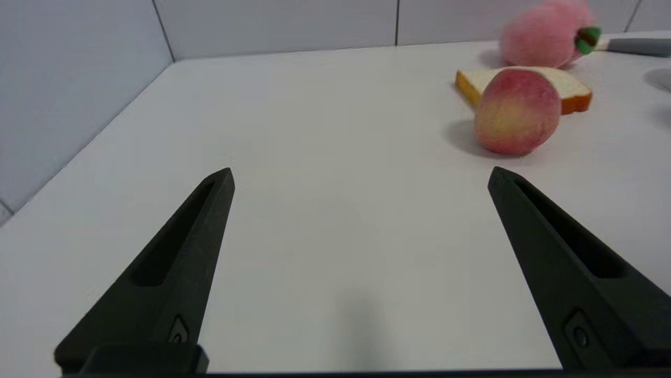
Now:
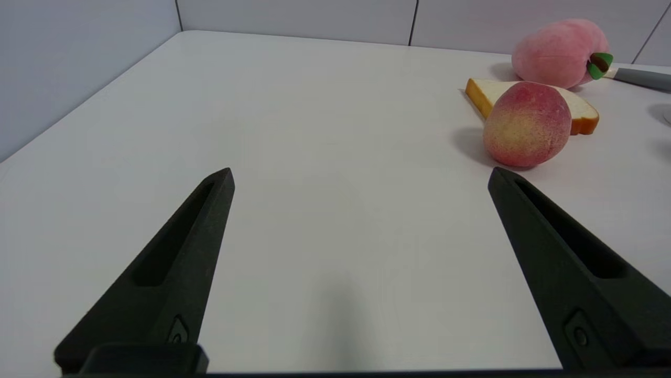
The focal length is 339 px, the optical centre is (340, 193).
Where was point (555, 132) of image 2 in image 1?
[544, 115]
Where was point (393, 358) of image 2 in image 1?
[401, 359]
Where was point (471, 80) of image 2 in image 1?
[459, 72]
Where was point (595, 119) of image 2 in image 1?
[589, 96]
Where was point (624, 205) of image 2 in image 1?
[624, 179]
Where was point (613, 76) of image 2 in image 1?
[606, 48]
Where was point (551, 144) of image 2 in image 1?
[542, 127]
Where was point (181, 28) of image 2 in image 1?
[173, 59]
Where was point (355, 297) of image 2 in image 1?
[360, 303]
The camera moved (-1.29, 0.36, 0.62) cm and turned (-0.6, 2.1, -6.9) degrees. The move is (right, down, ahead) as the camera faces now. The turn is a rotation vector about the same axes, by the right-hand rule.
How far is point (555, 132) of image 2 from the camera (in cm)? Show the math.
Same point in image 1: (544, 115)
Lens distortion: small
Corrected for the turn = (544, 115) rotated by (0.6, -2.1, 6.9) degrees = (536, 137)
Parallax in x = 536 - 555 = -19 px
Pixels from centre = 536 - 340 = 196 px
Depth = (focal length * move right - pixels from centre * move ahead) / parallax = (339 * (-1.29) - 196 * 0.62) / (-19) = (-437.31 - 121.52) / (-19) = -558.83 / (-19) = 29.4 cm
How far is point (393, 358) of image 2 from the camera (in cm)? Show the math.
Same point in image 1: (401, 359)
Lens distortion: small
Corrected for the turn = (401, 359) rotated by (0.6, -2.1, 6.9) degrees = (368, 359)
Parallax in x = 368 - 393 = -25 px
Pixels from centre = 368 - 340 = 28 px
Depth = (focal length * move right - pixels from centre * move ahead) / parallax = (339 * (-1.29) - 28 * 0.62) / (-25) = (-437.31 - 17.36) / (-25) = -454.67 / (-25) = 18.2 cm
